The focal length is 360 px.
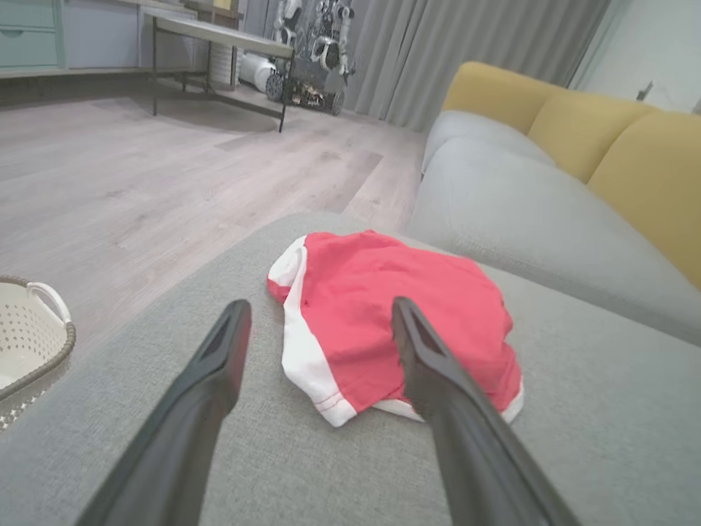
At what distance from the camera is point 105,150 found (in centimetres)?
133.1

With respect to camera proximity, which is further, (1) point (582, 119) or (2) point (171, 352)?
(1) point (582, 119)

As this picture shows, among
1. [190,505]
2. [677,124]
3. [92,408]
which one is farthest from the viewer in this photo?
[677,124]

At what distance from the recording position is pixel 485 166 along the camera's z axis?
107.3cm

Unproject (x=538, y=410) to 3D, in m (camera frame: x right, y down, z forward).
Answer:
(0.139, 0.109, 0.268)

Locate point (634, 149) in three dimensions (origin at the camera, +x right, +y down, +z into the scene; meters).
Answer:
(0.962, -0.386, 1.278)

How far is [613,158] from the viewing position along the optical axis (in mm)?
1398

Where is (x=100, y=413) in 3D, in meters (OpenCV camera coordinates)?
(-0.150, 0.090, 0.196)

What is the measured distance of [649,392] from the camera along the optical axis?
32.2 cm

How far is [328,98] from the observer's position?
123.37 inches

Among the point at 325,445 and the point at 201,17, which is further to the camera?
the point at 201,17

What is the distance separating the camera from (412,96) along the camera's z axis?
11.592 ft

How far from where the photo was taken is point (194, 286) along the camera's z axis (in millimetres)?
312

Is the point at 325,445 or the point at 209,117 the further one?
the point at 209,117

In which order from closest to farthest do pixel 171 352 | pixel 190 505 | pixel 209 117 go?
1. pixel 190 505
2. pixel 171 352
3. pixel 209 117

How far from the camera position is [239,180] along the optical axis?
4.656ft

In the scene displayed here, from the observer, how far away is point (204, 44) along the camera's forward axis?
2.479m

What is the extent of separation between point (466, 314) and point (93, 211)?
3.628 feet

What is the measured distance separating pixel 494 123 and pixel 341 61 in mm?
1502

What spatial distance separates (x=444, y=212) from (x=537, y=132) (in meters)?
2.056

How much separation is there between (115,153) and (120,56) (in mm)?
936

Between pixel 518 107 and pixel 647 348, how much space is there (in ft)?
8.578

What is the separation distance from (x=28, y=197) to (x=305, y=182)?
100.4 centimetres
